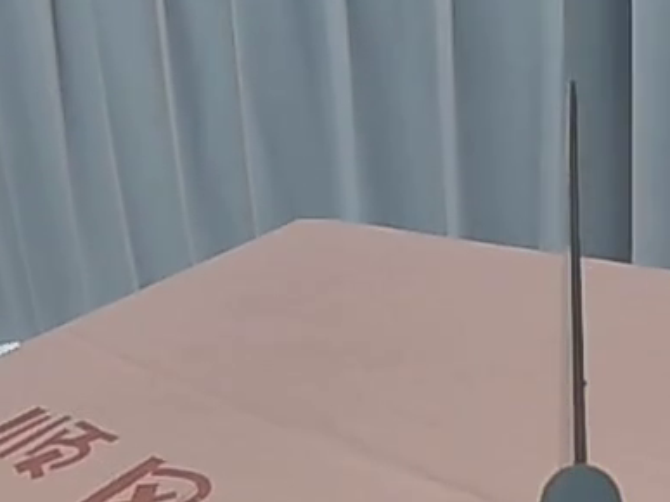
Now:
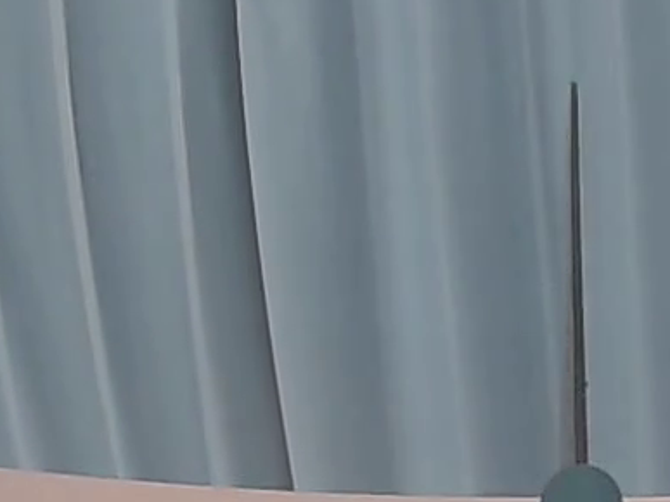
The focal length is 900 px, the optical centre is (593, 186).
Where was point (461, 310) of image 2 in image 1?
out of view
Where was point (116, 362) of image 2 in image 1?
[466, 159]
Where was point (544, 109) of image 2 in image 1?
out of view
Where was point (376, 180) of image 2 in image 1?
out of view
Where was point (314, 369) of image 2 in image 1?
out of view
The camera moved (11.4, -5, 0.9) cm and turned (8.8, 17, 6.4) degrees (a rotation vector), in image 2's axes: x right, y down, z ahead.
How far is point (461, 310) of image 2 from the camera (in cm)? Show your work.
In image 1: out of view, so can't triangulate
Estimated depth: about 100.2 cm
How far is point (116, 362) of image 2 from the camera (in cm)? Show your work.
In image 1: (466, 159)
Lens distortion: too large to triangulate
Estimated depth: about 107.8 cm
